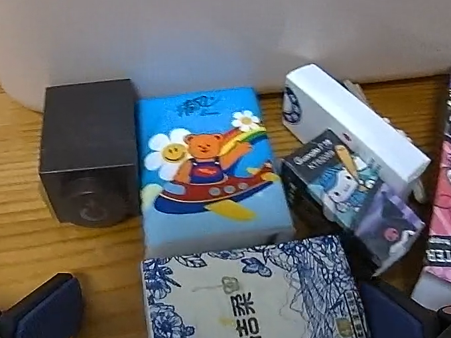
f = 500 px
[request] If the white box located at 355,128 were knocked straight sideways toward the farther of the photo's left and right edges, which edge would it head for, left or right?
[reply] left
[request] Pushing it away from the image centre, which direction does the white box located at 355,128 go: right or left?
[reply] right
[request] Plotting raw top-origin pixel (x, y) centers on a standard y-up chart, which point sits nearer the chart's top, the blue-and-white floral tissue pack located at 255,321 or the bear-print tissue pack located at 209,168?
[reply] the blue-and-white floral tissue pack
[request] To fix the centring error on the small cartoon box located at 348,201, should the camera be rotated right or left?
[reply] right
